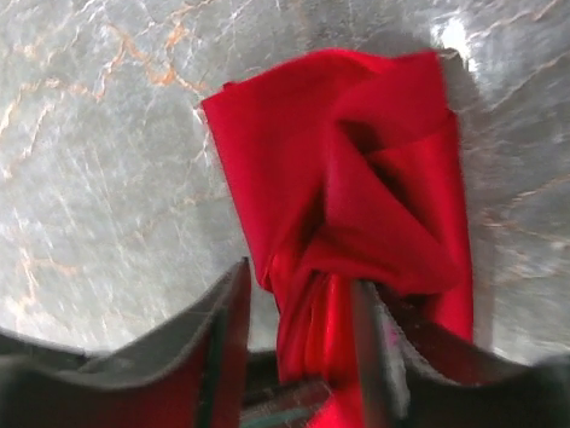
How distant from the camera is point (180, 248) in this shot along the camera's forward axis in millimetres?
221

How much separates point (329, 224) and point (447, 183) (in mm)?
36

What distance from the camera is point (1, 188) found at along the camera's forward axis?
31.9 centimetres

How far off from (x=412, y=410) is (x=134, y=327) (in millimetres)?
244

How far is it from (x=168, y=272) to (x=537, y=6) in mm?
191

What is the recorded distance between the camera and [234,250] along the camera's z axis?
0.197 meters

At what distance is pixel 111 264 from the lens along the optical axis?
0.268 m

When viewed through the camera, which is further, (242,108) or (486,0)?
(242,108)

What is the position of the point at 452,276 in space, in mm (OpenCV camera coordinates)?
(46, 17, 128)

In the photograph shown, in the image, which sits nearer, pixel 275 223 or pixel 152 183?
pixel 275 223

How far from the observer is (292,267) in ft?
0.512

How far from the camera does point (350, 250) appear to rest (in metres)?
0.136

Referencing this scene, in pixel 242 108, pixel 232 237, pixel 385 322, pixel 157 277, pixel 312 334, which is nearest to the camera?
pixel 385 322

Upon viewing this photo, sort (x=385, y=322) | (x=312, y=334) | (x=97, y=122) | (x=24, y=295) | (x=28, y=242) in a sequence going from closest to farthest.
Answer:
(x=385, y=322), (x=312, y=334), (x=97, y=122), (x=28, y=242), (x=24, y=295)

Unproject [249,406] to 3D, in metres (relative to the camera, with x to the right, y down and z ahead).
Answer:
(-0.011, 0.063, 0.155)

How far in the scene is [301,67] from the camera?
13.3 cm

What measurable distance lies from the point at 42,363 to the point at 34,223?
18.8 cm

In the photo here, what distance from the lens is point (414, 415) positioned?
64 millimetres

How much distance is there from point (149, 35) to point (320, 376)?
0.142 m

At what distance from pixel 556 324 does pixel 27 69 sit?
256 mm

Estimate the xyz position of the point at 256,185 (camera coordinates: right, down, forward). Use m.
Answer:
(-0.009, -0.009, 0.150)

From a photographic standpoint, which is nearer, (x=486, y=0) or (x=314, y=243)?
(x=486, y=0)

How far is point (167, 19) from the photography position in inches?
6.68
